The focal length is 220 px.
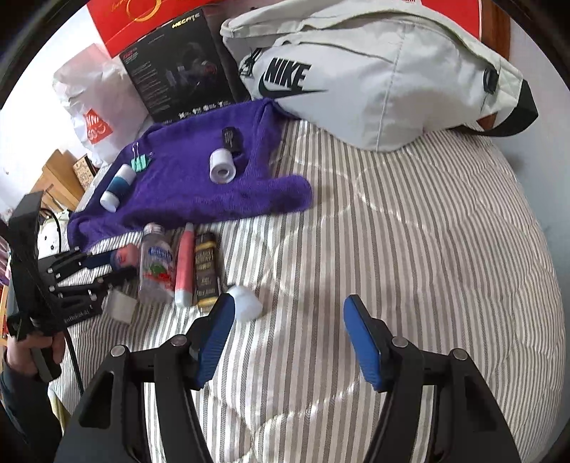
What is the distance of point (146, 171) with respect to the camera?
1.009ft

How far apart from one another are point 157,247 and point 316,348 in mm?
168

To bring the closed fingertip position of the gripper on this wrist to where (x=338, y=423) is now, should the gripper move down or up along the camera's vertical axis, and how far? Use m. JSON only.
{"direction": "down", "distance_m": 0.090}

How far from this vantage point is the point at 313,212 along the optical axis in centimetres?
20.3

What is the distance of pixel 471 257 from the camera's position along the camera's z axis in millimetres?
150

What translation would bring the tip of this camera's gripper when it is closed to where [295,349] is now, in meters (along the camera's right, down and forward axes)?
(0.003, 0.041, 0.016)

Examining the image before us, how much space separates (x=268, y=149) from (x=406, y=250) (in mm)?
186

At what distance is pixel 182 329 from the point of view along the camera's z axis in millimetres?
166

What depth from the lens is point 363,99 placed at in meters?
0.176

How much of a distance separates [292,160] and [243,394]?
245 mm

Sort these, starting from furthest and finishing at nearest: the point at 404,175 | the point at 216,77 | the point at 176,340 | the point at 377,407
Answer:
1. the point at 216,77
2. the point at 404,175
3. the point at 377,407
4. the point at 176,340

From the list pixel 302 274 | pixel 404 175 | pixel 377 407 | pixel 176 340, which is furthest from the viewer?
pixel 404 175

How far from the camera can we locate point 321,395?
0.124m

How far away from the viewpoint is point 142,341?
163 millimetres

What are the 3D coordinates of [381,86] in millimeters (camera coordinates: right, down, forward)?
(85, -145, 153)

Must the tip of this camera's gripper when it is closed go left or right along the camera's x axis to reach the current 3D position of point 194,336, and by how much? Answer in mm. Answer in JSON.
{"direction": "left", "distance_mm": 39}

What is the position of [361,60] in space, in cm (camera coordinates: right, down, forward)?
(6.8, -17.2, 14.6)

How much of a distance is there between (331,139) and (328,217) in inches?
5.15

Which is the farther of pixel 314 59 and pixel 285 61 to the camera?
pixel 285 61

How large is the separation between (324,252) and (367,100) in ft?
0.514

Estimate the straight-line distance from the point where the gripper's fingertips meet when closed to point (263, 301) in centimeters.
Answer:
4.7

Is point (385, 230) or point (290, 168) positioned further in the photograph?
point (290, 168)

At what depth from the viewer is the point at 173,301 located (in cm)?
18.1

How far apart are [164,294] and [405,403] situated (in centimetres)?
19.8

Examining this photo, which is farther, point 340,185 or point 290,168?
point 290,168

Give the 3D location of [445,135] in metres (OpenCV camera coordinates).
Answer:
(0.232, -0.159, 0.238)

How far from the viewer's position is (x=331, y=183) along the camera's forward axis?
219 millimetres
